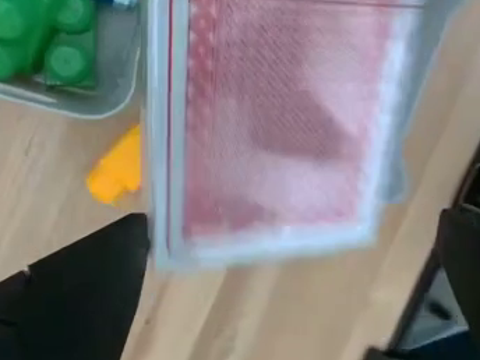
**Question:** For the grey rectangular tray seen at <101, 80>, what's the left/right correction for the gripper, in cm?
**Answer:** 11.3cm to the left

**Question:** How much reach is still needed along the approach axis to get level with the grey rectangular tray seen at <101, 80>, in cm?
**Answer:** 21.2cm

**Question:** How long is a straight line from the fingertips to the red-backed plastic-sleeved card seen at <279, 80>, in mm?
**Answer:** 36mm

